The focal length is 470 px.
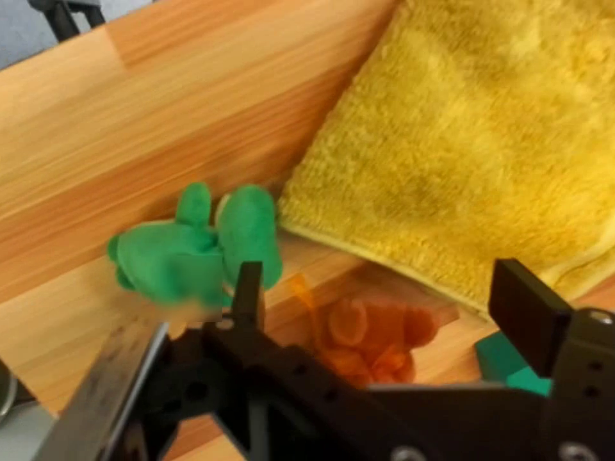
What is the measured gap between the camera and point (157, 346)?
10.6 centimetres

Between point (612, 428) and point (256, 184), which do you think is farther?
point (256, 184)

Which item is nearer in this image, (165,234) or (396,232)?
(165,234)

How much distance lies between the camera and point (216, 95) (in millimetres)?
181

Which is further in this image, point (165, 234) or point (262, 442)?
point (165, 234)

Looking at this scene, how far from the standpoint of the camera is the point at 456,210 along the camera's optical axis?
0.204 metres

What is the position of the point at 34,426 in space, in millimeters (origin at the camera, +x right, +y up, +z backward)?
(-149, -107, -256)

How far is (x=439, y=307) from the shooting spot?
0.812 feet

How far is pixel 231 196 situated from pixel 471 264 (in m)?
0.121

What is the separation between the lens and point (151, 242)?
0.181m

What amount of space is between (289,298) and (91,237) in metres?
0.091

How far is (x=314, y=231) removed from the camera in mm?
195

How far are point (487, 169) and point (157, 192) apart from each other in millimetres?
137

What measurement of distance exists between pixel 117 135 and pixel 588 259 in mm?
222

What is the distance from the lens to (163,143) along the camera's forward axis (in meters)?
0.184

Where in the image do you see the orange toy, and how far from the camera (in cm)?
[375,332], 21.2 cm

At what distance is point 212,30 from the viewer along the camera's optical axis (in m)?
0.172

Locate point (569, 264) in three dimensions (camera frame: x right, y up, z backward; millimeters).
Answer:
(128, -17, -231)

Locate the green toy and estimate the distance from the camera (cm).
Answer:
[171,257], 18.3 cm
